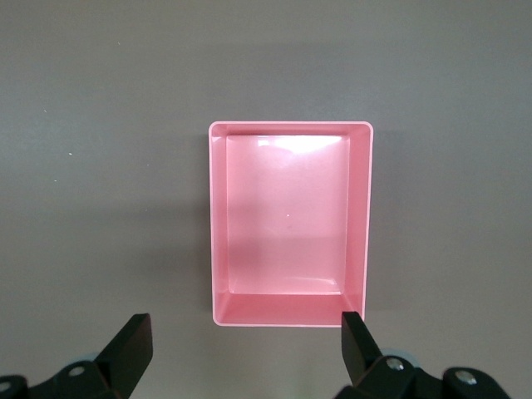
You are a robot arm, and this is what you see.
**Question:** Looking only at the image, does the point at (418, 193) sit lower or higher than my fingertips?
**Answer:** In the image, the point at (418, 193) appears higher than the fingertips.

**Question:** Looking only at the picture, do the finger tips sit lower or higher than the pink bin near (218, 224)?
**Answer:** The finger tips are lower in the picture.

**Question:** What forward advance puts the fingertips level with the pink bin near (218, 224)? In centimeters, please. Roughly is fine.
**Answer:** Depth-wise, along the approach, the pink bin near (218, 224) lies in front of the fingers by 36 centimeters.

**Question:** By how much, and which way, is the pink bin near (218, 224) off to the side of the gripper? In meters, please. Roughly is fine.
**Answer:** The side offset from the fingertips to the pink bin near (218, 224) works out to 0.07 meters to the left.

